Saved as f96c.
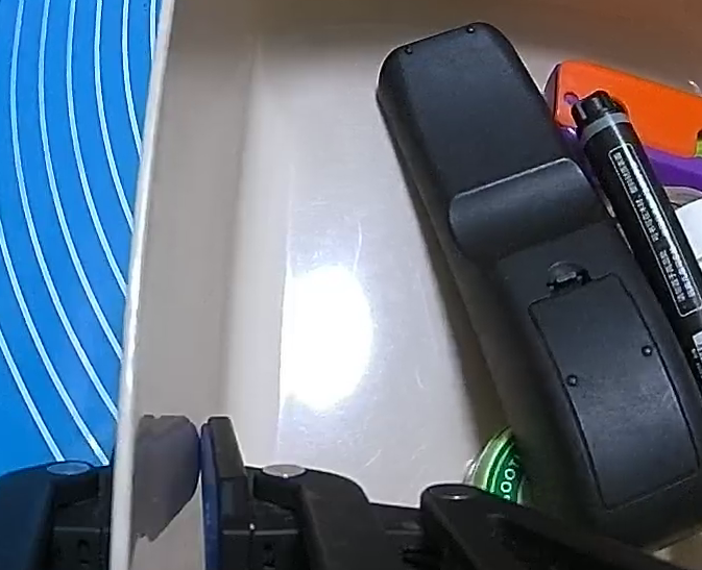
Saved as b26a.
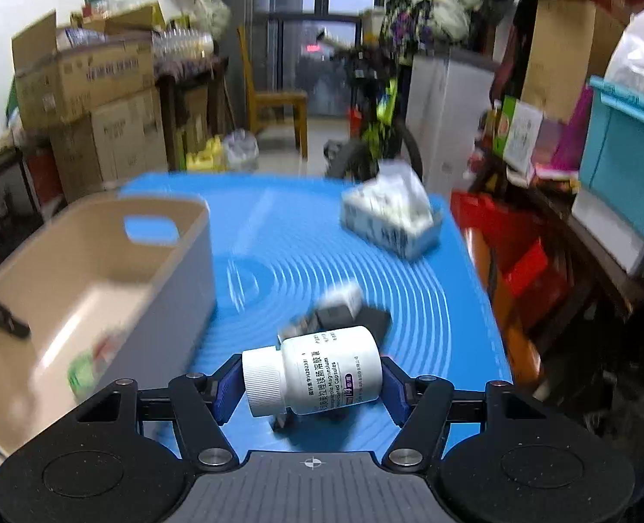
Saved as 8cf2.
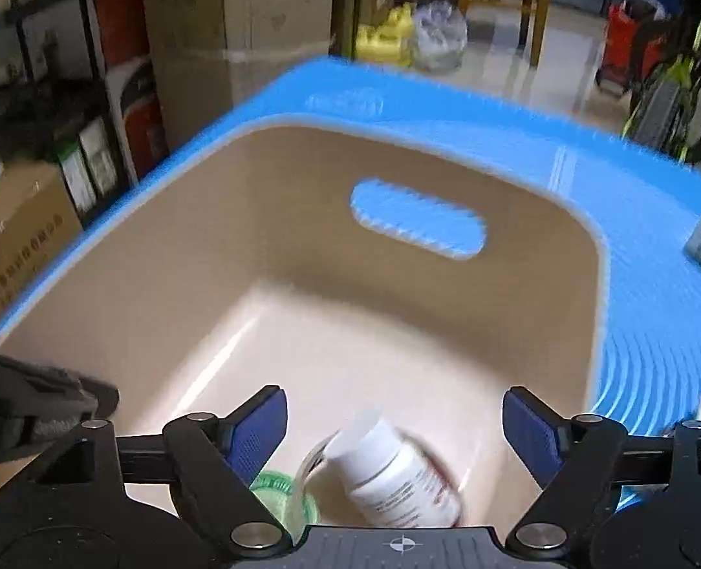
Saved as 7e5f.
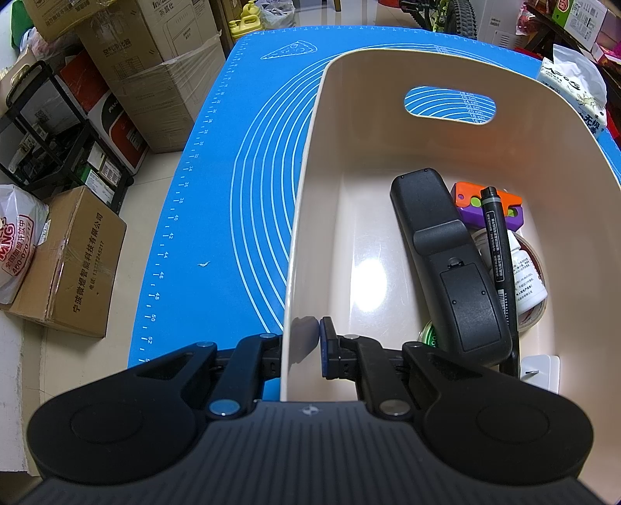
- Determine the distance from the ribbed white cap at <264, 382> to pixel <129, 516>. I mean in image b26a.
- 0.087 metres
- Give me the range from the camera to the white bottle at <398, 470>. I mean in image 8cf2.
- 0.194 metres
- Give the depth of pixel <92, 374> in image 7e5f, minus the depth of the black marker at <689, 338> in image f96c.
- 0.439 metres
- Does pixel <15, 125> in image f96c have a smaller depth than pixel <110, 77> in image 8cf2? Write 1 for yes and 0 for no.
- 1
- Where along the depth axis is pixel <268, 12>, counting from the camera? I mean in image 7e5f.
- 1.150 metres
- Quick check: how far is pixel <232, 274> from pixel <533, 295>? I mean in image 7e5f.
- 0.233 metres
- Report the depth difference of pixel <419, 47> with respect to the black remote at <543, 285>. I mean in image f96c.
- 0.040 metres
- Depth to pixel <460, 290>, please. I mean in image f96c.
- 0.213 metres
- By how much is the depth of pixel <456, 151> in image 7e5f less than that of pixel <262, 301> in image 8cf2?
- 0.092 metres
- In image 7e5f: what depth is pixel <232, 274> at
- 0.231 metres
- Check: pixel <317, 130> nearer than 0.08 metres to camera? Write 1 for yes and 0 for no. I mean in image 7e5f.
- 0
